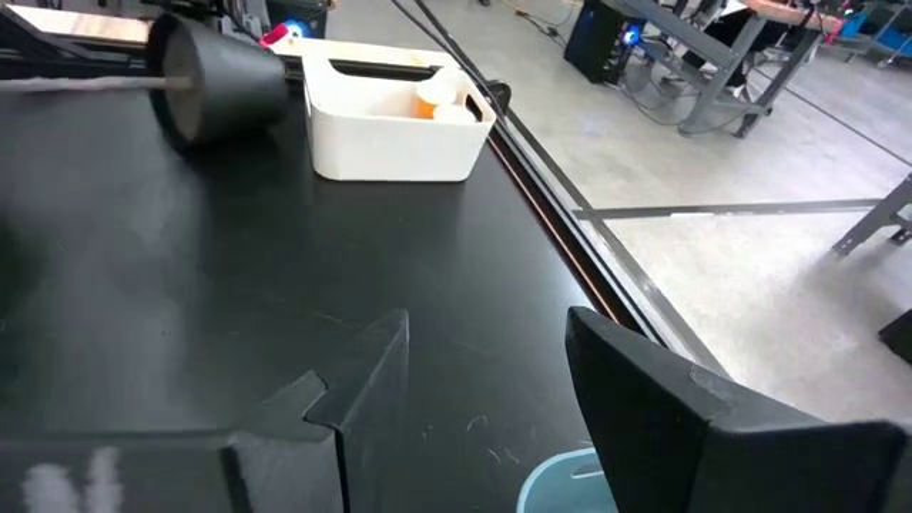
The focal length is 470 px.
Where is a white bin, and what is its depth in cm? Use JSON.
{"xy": [375, 144], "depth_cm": 46.4}
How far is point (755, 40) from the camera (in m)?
2.828
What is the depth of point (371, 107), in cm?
56.4
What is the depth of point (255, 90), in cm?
45.7
